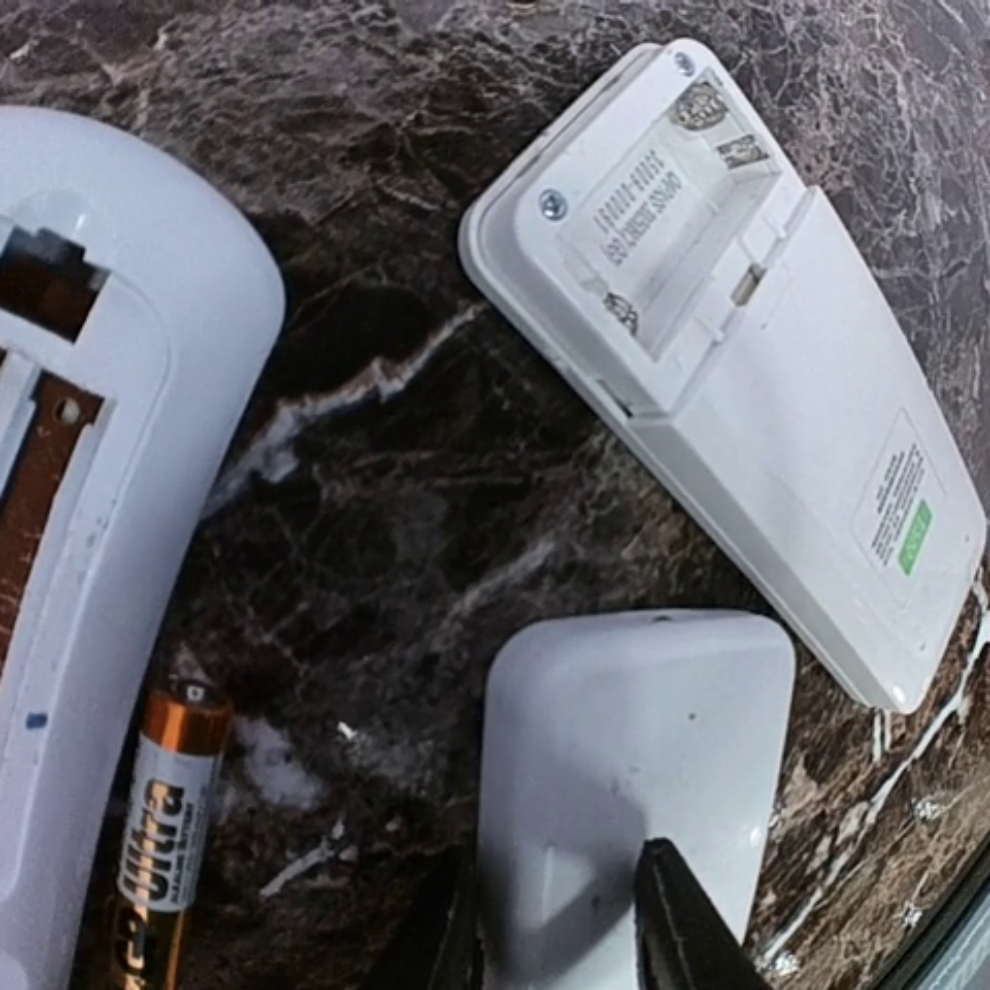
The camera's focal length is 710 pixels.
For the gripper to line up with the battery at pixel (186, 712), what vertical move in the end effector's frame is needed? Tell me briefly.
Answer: Estimate: 3.9 cm up.
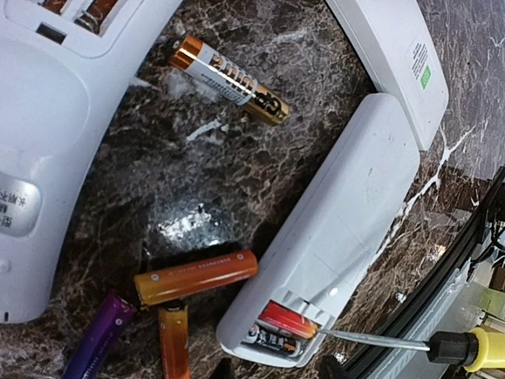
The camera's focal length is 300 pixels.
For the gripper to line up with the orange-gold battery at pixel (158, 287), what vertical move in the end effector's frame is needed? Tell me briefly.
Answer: Estimate: 3.2 cm up.
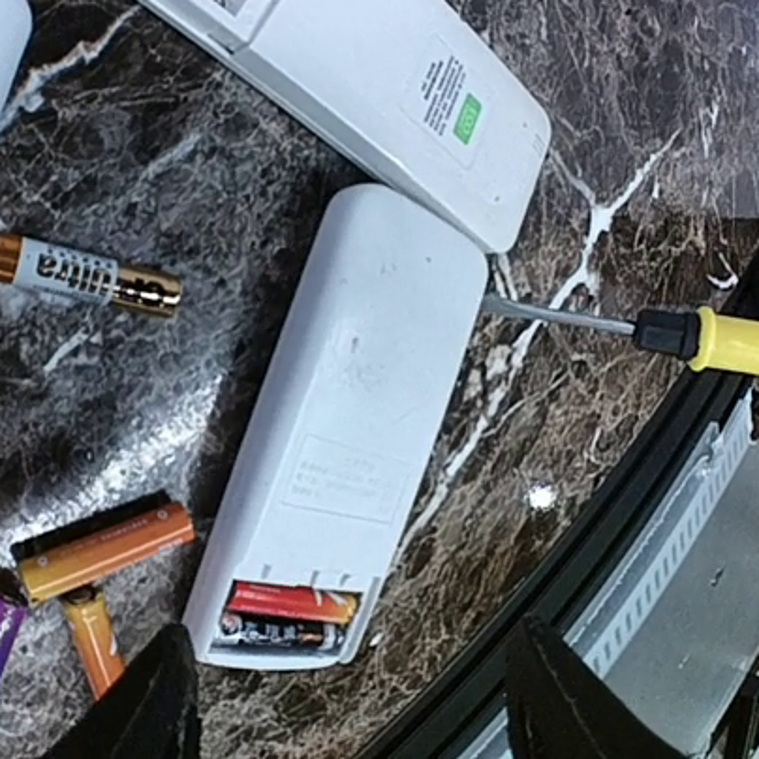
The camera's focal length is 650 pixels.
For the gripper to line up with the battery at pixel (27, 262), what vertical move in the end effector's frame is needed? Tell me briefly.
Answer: Estimate: 4.7 cm up.
